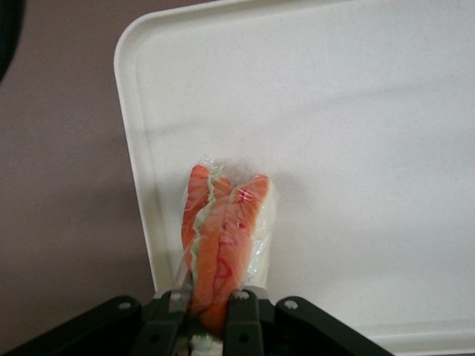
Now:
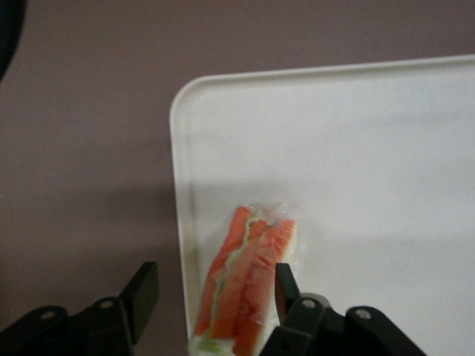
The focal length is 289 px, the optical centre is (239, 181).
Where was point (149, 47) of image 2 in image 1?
out of view
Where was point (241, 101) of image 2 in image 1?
[196, 41]
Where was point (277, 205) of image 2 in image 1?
[248, 162]
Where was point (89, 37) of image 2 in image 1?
out of view
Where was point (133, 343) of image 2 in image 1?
on the gripper
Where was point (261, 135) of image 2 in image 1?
[223, 80]
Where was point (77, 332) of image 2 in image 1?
on the gripper
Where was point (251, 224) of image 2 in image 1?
[213, 182]
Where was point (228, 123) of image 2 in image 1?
[183, 69]
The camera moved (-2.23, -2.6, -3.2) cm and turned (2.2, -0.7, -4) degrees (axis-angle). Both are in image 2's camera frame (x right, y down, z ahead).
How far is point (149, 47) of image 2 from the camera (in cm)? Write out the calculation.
Match in image 1: out of view, so can't triangulate
Estimated depth ≈ 24.0 cm
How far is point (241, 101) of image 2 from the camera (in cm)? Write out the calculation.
Match in image 1: (196, 41)
Lens distortion: small
Corrected for the turn = (196, 41) rotated by (-2.2, 0.7, 4) degrees = (210, 52)
Disparity in y = 52 - 101 = -49 px
Pixels from centre = 52 - 181 = -129 px
Depth = (focal length × move down - pixels from centre × move ahead) / disparity = (289 × (-2.6) - (-129) × (-3.2)) / (-49) = (-751.4 - 412.8) / (-49) = -1164.2 / (-49) = 23.8 cm
